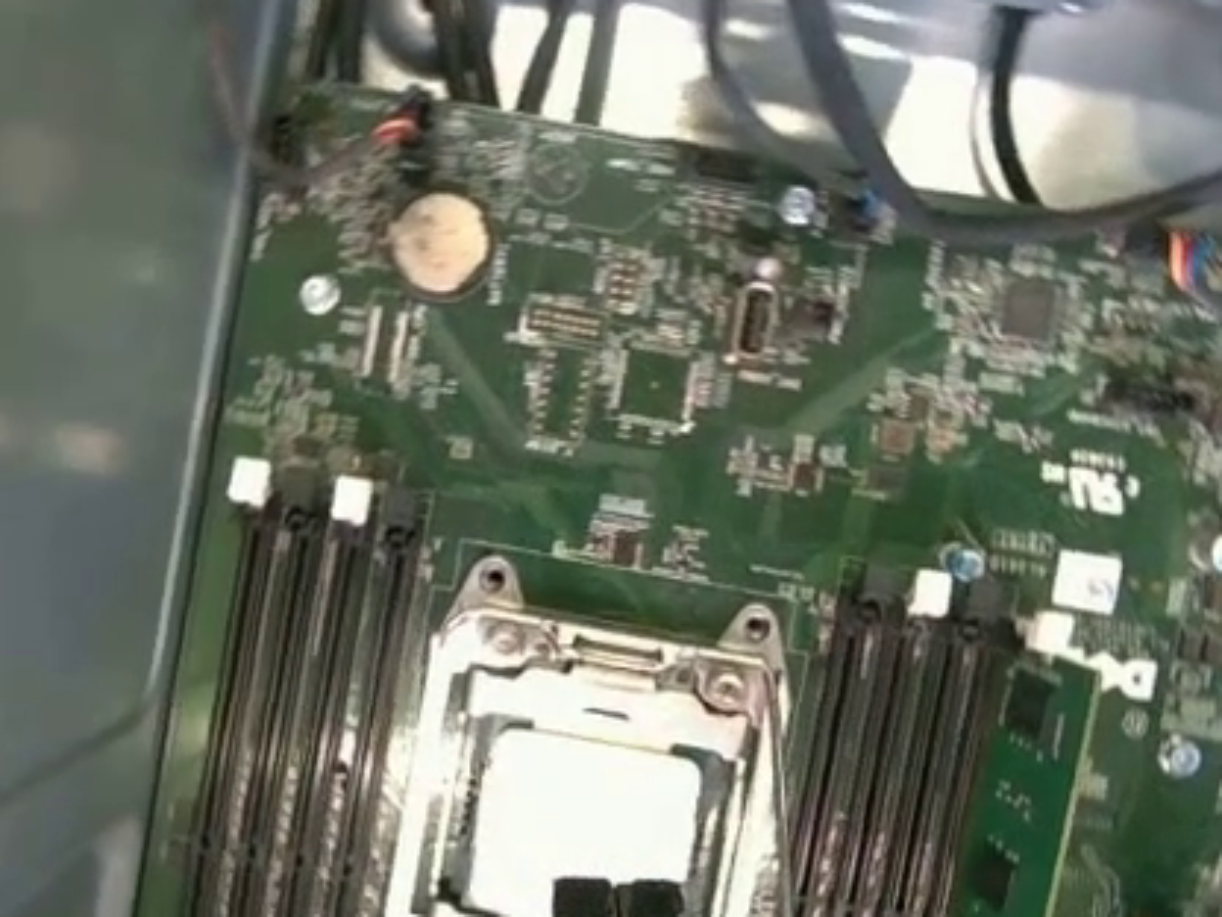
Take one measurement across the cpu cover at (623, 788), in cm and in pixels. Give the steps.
Actual size ≈ 8.0 cm
Endpoints: (404, 791), (786, 786)
Size in the image = √((786 − 404)² + (791 − 786)²) = 382 px
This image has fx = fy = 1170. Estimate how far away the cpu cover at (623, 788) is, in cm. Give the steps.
Depth = focal length × actual size ÷ size in the image = 1170 × 8.0 ÷ 382 = 24.5 cm
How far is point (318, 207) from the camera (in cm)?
24.3
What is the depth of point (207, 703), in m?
0.25
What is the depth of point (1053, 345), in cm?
24.1
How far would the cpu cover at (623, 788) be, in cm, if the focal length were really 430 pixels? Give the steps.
Depth = focal length × actual size ÷ size in the image = 430 × 8.0 ÷ 382 = 9.0 cm
